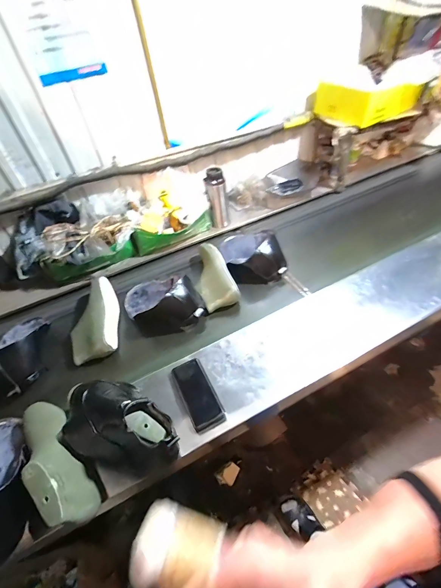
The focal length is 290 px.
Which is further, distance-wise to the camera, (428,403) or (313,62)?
(428,403)

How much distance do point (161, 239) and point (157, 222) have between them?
7.6 centimetres

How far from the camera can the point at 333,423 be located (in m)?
1.35

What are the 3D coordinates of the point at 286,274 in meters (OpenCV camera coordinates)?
(0.228, -0.069, 1.015)

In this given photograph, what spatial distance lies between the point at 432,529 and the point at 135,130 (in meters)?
1.19

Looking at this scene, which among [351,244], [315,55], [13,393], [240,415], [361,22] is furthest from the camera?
[351,244]

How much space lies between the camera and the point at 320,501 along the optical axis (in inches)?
45.50

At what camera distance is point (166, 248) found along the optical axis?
116.6 centimetres

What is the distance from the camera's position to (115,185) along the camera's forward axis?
3.640 feet

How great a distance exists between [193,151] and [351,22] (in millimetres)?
697

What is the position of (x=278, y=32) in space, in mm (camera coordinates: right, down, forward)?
(223, -1002, 1127)

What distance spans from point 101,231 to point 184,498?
1.19 metres

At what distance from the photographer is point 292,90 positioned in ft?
3.95

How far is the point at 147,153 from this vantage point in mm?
1069

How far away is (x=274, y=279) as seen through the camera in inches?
39.66

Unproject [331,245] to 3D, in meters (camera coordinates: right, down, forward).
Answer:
(0.535, -0.233, 1.411)

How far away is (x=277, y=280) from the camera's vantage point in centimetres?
101.2

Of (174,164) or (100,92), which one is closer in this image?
(100,92)

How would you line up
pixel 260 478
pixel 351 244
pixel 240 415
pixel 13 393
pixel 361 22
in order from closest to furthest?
pixel 240 415 → pixel 13 393 → pixel 361 22 → pixel 260 478 → pixel 351 244

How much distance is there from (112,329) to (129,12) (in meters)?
0.89

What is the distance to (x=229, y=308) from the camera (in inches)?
38.37

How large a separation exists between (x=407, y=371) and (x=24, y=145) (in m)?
1.77

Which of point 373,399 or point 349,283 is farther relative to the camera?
point 373,399
